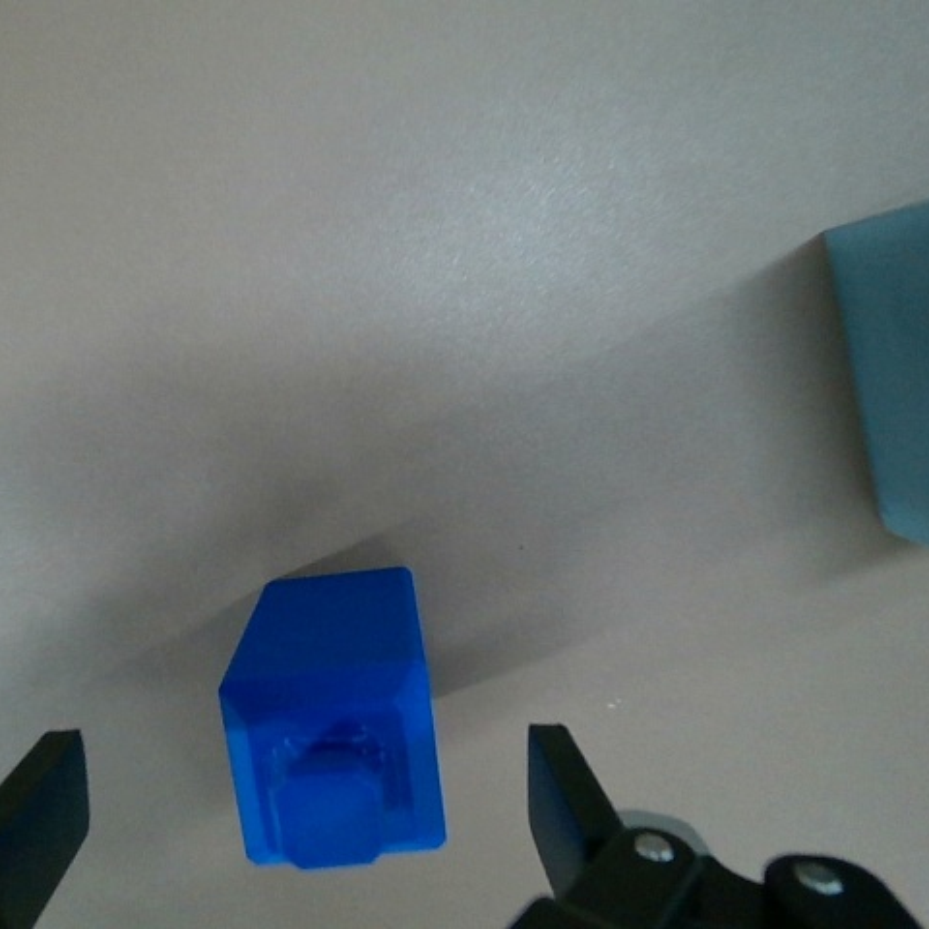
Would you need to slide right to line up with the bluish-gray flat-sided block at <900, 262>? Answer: yes
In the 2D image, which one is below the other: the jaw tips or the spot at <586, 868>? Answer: In the 2D image, the spot at <586, 868> is below the jaw tips.
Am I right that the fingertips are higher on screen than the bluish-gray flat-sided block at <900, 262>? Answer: No.
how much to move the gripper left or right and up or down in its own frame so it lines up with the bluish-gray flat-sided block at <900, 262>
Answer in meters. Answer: You'd move 0.142 meters right and 0.099 meters up.
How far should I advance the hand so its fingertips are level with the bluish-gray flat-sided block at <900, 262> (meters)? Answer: Around 0.039 meters forward.
